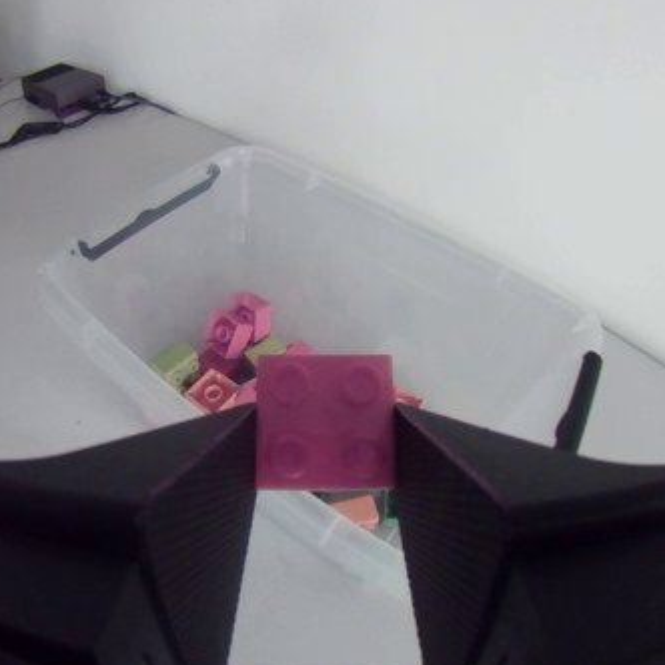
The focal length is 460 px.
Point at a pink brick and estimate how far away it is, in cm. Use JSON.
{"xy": [325, 421], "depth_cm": 9.8}
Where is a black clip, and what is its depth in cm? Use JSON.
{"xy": [573, 401], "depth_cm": 18.7}
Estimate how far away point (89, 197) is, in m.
0.563
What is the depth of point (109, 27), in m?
0.746
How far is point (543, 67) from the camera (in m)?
0.383
